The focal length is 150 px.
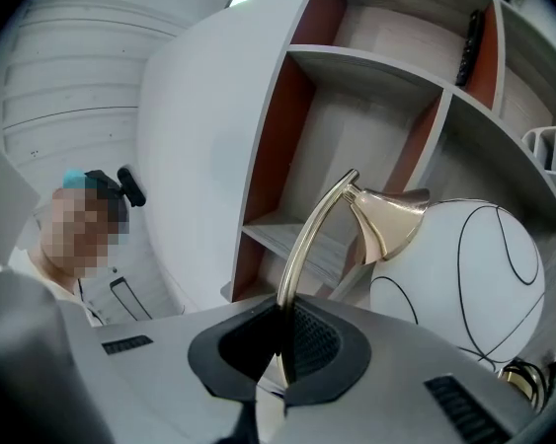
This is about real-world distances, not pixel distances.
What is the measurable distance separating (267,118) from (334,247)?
0.925ft

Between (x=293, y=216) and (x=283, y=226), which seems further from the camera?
(x=293, y=216)

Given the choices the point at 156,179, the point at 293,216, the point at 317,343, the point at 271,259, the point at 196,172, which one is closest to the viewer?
the point at 317,343

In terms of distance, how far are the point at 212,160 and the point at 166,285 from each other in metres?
2.421

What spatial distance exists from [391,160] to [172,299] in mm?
3207

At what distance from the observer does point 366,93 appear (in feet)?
0.600

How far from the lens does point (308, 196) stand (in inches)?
13.42

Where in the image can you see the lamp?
(390, 220)

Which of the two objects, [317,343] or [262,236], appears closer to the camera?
[317,343]

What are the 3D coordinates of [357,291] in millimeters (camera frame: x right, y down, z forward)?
(206, 187, 344)

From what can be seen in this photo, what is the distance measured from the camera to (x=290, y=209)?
378mm

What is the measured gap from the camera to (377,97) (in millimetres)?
177

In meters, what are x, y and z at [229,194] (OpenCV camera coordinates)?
(-0.164, -0.091, 0.491)

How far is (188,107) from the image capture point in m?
0.482

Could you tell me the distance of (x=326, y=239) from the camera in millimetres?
335

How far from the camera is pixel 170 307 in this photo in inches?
89.35

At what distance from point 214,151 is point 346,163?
0.423 metres

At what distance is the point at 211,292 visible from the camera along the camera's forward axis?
35.41 inches
